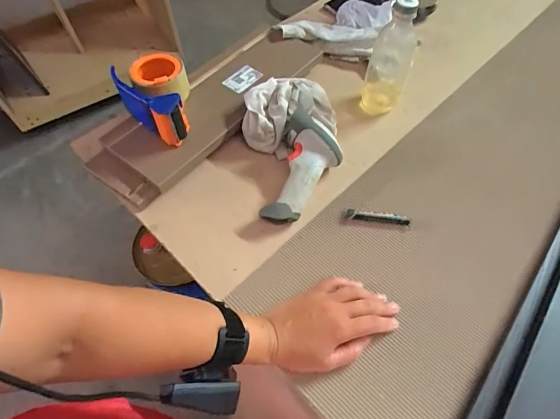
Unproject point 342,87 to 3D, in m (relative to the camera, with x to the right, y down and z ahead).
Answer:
(0.109, -0.213, 0.663)

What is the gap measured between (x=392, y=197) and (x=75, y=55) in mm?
1593

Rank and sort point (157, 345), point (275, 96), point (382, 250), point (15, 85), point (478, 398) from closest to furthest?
point (157, 345) < point (478, 398) < point (382, 250) < point (275, 96) < point (15, 85)

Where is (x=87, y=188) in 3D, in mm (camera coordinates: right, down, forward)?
(-719, -78, 1458)

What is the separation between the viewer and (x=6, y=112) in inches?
59.59

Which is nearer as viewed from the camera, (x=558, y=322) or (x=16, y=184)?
(x=558, y=322)

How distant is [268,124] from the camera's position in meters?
0.562

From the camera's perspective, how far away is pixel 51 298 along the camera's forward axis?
265 mm

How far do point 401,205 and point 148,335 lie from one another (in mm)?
372

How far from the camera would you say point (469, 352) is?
0.421m

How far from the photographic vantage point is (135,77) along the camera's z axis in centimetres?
56.1

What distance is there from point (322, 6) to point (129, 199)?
573 mm

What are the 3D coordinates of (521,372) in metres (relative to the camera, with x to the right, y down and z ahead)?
(0.253, 0.171, 0.388)

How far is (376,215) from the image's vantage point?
20.18 inches

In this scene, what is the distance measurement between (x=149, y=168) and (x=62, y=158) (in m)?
1.123

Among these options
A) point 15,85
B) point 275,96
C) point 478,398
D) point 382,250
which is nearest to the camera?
point 478,398

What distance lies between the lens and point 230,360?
14.44 inches

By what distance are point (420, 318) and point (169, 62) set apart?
503 mm

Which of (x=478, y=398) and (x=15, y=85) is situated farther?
(x=15, y=85)

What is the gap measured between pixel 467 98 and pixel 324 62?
25.8 cm

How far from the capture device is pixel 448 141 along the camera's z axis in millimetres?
588

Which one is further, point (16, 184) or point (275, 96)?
point (16, 184)

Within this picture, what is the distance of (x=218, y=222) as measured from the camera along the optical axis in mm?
526
